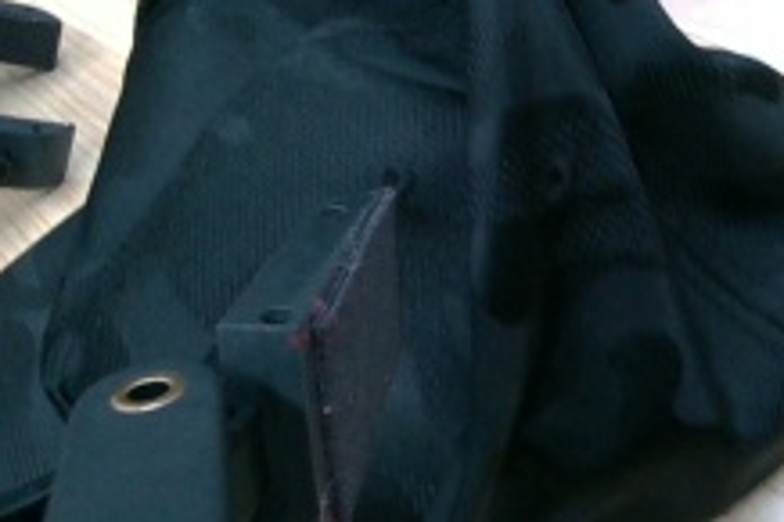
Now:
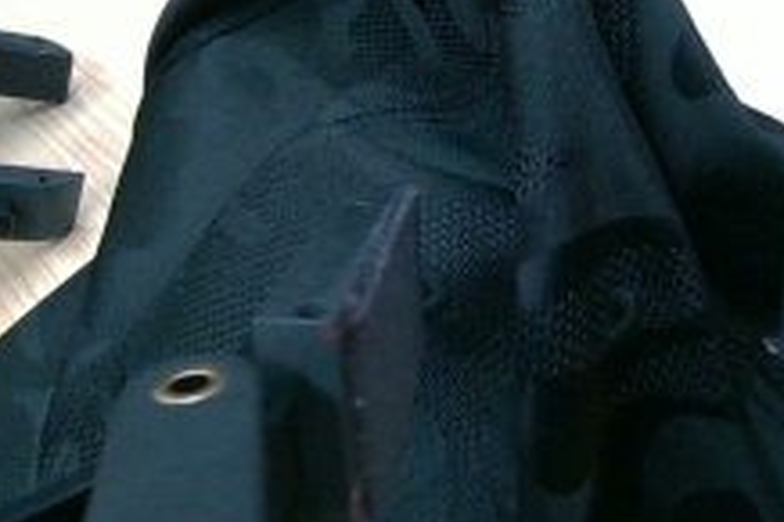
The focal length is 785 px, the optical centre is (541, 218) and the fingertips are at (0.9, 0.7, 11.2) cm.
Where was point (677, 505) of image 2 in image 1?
[609, 346]
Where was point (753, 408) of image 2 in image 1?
[680, 276]
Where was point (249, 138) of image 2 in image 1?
[233, 76]
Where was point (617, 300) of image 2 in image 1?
[554, 167]
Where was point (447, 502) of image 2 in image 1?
[412, 360]
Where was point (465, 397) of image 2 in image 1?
[429, 274]
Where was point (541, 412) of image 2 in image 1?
[490, 253]
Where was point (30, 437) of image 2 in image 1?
[31, 343]
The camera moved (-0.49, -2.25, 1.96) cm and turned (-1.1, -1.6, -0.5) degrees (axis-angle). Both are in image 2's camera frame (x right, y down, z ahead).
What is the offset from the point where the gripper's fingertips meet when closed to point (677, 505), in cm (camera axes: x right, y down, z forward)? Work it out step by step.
Match in image 1: (609, 346)
Lens distortion: small
Corrected for the turn = (609, 346) rotated by (1.1, 1.6, 0.5) degrees = (630, 332)
Parallax in y = 332 - 505 = -173 px
Pixels from centre = 332 - 218 = 114 px
Depth = (focal length × move down - pixels from centre × move ahead) / parallax = (785 × (-2.25) - 114 × 1.96) / (-173) = (-1766.25 - 223.44) / (-173) = -1989.69 / (-173) = 11.5 cm
Right of the camera = (x - centre x) × depth / focal length = (677 - 541) × 11.5 / 785 = 2.0 cm
Down from the camera = (y - centre y) × depth / focal length = (505 - 218) × 11.5 / 785 = 4.2 cm
From the fingertips = (right, down, depth) - fingertips = (2.0, 4.2, 11.5) - (0.9, 0.7, 11.2) = (1.1, 3.5, 0.3) cm
Between the fingers? no
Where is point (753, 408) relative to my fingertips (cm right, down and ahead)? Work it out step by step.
Match in image 1: (680, 276)
Lens distortion: small
Corrected for the turn = (680, 276) rotated by (1.1, 1.6, 0.5) degrees = (702, 262)
Parallax in y = 262 - 408 = -146 px
Pixels from centre = 262 - 218 = 44 px
Depth = (focal length × move down - pixels from centre × move ahead) / parallax = (785 × (-2.25) - 44 × 1.96) / (-146) = (-1766.25 - 86.24) / (-146) = -1852.49 / (-146) = 12.7 cm
Right of the camera = (x - centre x) × depth / focal length = (753 - 541) × 12.7 / 785 = 3.4 cm
Down from the camera = (y - centre y) × depth / focal length = (408 - 218) × 12.7 / 785 = 3.1 cm
From the fingertips = (right, down, depth) - fingertips = (3.4, 3.1, 12.7) - (0.9, 0.7, 11.2) = (2.5, 2.4, 1.5) cm
Between the fingers? no
